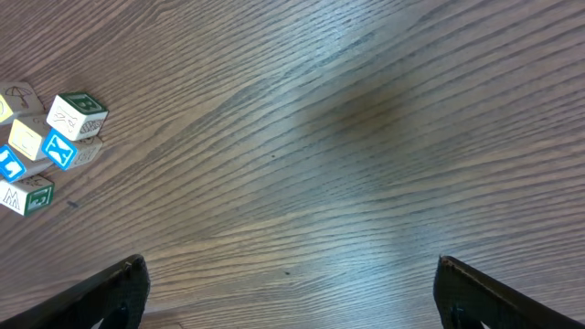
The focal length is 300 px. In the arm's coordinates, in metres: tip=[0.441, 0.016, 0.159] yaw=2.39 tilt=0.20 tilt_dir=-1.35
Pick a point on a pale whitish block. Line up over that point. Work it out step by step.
Pale whitish block: pixel (21, 104)
Going straight down, the gripper lands at: (324, 145)
Gap right in the picture ≈ -0.280 m
Gap up in the picture ≈ 0.030 m
Picture right, in the arm's axes = (cos(yaw), sin(yaw)) = (cos(2.39), sin(2.39)) = (-0.731, 0.683)
Picture up, in the arm's axes = (-sin(yaw), cos(yaw)) = (-0.683, -0.731)
Move = gap right * picture right + gap up * picture up = -0.280 * (-0.731, 0.683) + 0.030 * (-0.683, -0.731) = (0.184, -0.213) m
New position = tip + move = (0.441, 0.016) + (0.184, -0.213) = (0.625, -0.197) m
Distance to move = sqrt(0.184^2 + (-0.213)^2) = 0.281 m
Lined up before moving (within 0.02 m)? 0.281 >= 0.02, so no
